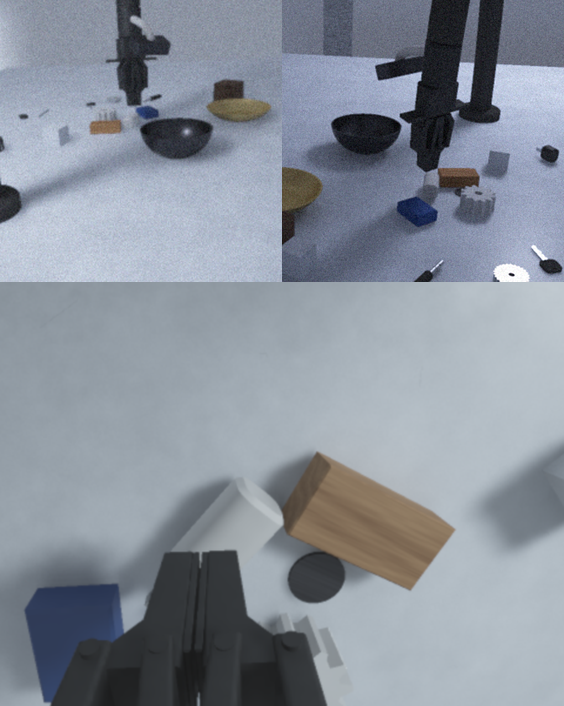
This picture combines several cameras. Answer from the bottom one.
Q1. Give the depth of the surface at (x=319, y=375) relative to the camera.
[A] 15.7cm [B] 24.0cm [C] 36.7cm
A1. A

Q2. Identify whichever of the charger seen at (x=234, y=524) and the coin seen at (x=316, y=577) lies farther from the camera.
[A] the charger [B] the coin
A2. B

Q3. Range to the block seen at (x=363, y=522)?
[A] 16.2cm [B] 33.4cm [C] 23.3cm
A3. A

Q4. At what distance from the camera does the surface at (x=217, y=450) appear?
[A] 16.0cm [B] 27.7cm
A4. A

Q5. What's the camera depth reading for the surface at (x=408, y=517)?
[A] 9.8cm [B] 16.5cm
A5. B

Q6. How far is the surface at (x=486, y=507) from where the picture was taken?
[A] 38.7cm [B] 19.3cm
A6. B

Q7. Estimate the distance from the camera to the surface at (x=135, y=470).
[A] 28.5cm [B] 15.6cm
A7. B

